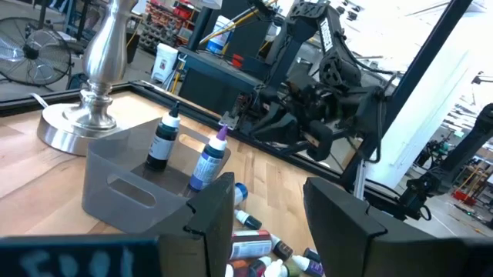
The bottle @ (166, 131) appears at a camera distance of 422 mm.
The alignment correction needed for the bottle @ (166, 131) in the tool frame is 150 mm left and 73 mm down.
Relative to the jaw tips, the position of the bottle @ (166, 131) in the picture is higher.
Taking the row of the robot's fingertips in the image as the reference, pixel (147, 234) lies below it.
